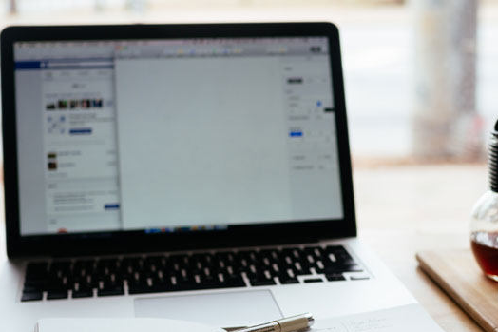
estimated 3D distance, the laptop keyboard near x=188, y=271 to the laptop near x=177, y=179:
10.3 cm
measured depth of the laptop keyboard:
93.7 cm
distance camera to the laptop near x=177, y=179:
100.2 cm
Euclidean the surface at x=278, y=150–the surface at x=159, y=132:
10.8 cm
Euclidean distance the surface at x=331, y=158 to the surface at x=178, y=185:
14.0 cm
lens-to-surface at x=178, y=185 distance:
100.1 cm
